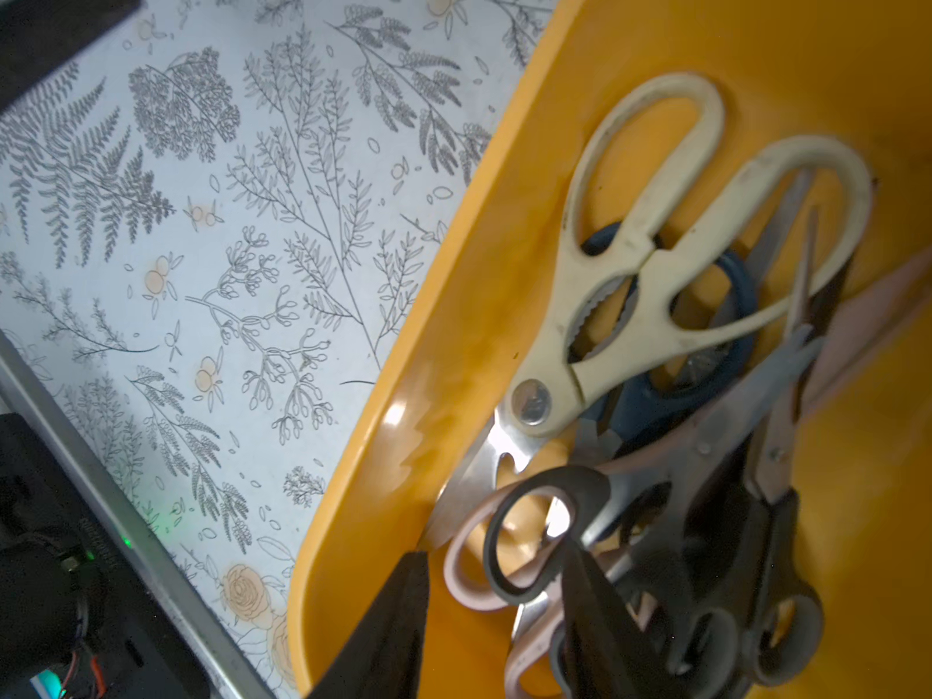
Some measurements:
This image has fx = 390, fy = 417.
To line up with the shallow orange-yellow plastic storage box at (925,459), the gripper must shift right.
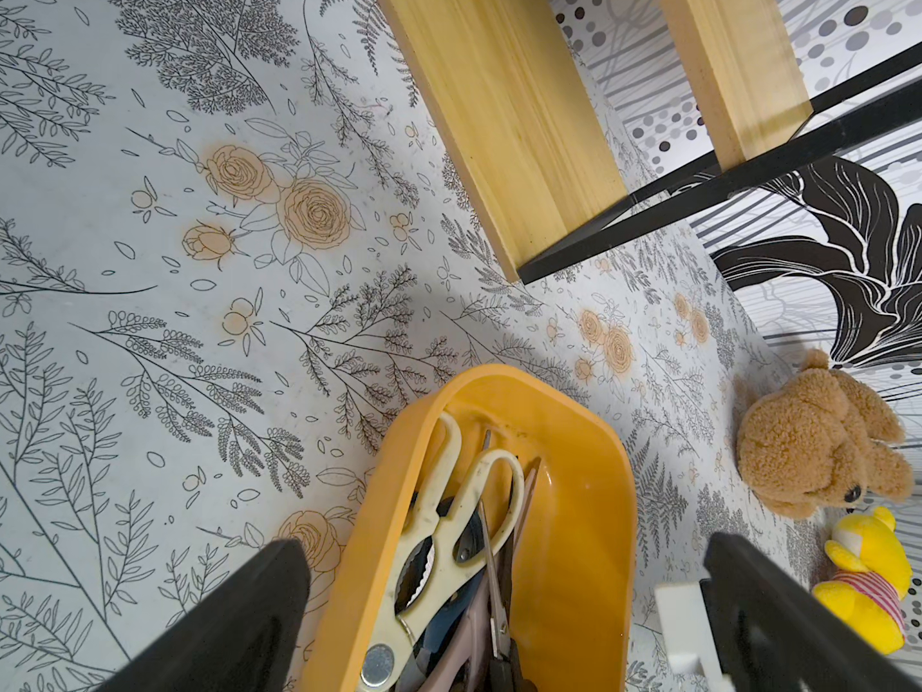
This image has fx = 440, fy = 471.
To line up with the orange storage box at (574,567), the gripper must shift right.
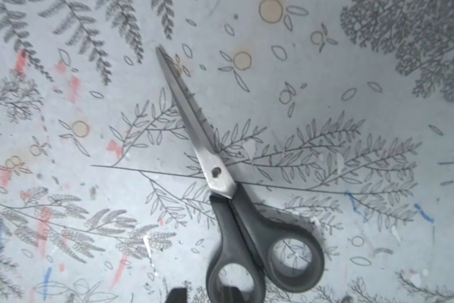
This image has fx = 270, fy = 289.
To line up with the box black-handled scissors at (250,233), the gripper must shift right.
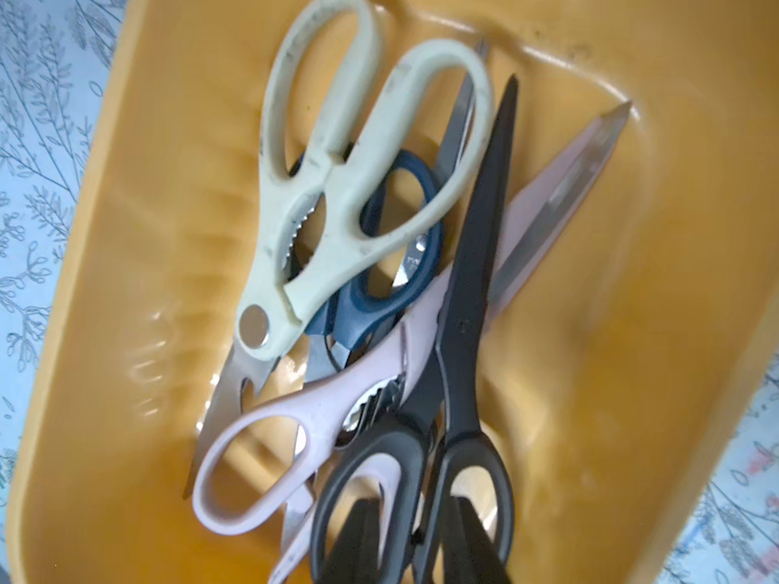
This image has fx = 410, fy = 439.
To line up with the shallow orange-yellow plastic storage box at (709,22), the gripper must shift right.
